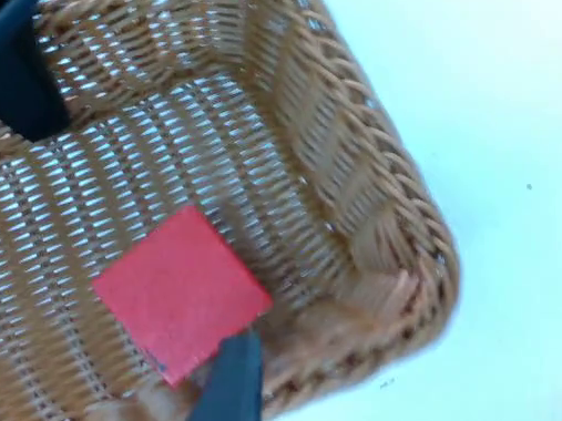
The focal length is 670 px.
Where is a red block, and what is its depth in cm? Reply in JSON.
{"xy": [181, 293], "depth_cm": 26.1}
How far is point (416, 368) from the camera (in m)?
0.453
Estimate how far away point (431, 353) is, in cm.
45.6
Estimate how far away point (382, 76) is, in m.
0.523
